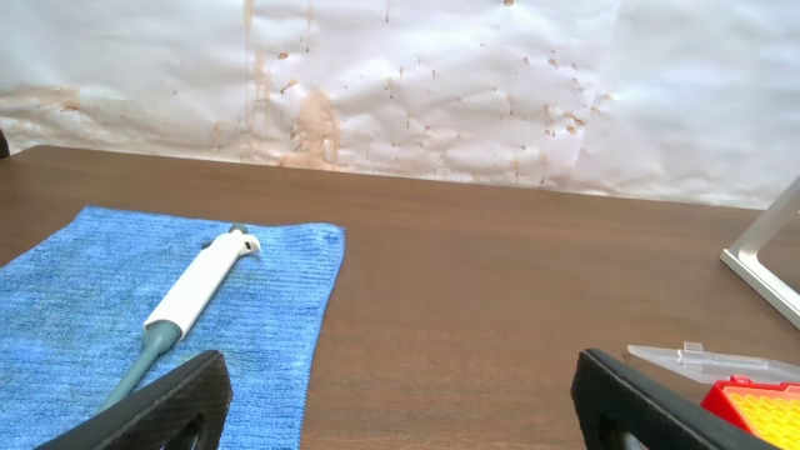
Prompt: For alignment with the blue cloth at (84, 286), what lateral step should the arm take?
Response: Maybe 28.3 cm to the left.

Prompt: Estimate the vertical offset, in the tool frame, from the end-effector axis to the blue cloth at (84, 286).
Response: Shift 13.0 cm down.

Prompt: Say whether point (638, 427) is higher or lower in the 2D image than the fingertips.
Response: Point (638, 427) is lower in the 2D image.

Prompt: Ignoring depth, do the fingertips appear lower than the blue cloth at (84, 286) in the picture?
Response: Yes.

